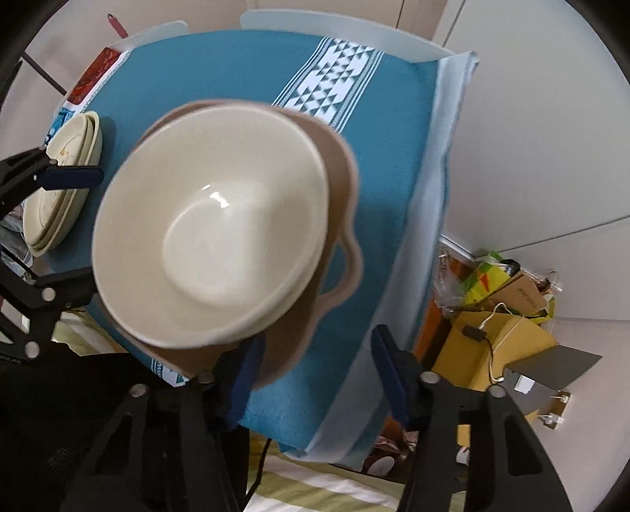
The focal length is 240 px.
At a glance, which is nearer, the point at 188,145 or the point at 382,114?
the point at 188,145

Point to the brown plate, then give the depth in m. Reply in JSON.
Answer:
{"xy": [342, 189], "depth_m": 0.107}

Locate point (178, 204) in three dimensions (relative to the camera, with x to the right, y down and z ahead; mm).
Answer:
(-87, -41, 135)

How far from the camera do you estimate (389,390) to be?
0.084m

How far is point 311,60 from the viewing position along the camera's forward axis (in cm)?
18.5

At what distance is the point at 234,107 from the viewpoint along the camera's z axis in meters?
0.097

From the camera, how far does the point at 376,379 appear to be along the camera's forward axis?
0.136 meters

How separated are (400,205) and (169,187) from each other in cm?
15.8

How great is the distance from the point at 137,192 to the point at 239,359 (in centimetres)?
11.5

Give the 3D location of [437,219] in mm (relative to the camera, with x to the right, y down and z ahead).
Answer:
(69, -27, 121)

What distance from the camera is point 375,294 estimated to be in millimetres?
159

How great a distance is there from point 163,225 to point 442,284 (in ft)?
3.006

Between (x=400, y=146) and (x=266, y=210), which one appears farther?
(x=400, y=146)

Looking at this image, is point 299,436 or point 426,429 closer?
point 426,429

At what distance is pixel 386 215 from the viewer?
165mm

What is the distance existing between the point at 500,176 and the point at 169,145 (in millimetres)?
622

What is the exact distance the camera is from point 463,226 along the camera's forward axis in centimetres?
69.6

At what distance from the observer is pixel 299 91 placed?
180mm
